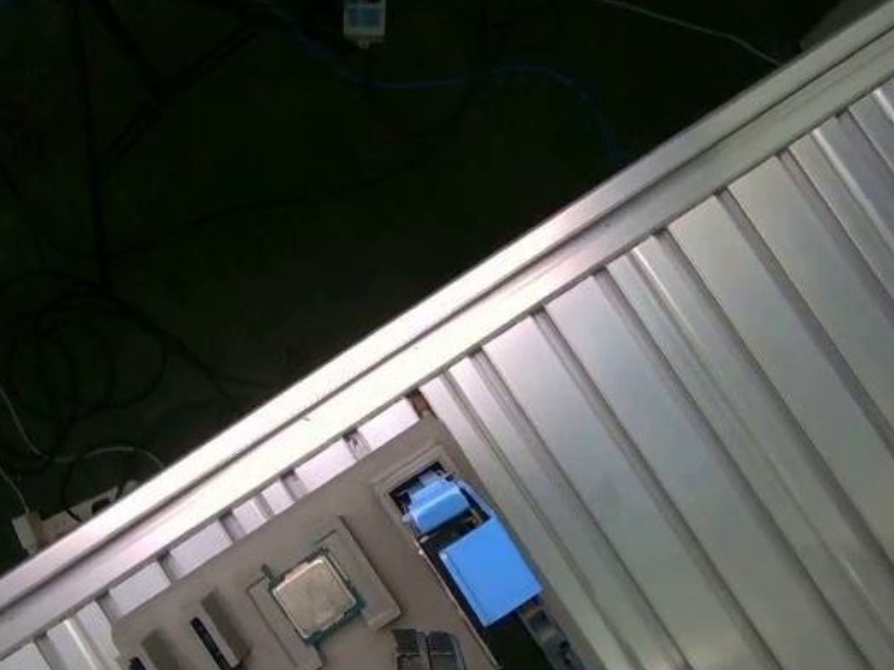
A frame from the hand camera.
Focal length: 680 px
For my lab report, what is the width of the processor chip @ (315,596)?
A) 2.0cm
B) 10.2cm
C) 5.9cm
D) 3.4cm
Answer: D)
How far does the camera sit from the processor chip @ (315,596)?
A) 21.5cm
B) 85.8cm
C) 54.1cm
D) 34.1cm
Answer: D)
